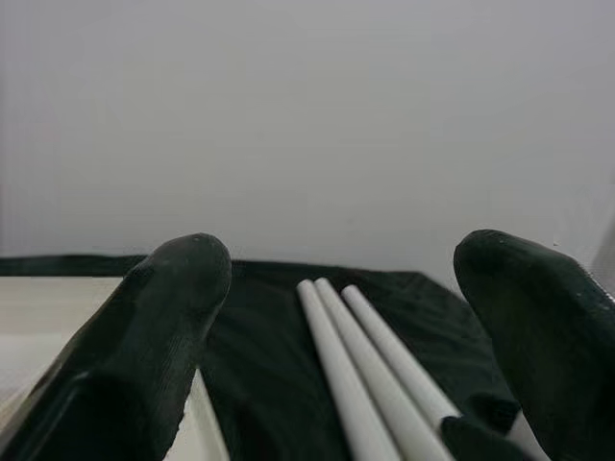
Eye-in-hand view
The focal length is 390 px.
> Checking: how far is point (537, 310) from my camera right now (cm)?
7 cm
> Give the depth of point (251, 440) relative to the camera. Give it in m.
0.34 m
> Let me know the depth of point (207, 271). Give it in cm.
8 cm
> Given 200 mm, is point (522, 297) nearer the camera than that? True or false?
true
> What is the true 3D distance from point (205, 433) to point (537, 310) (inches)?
12 in
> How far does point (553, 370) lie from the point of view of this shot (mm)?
67 mm
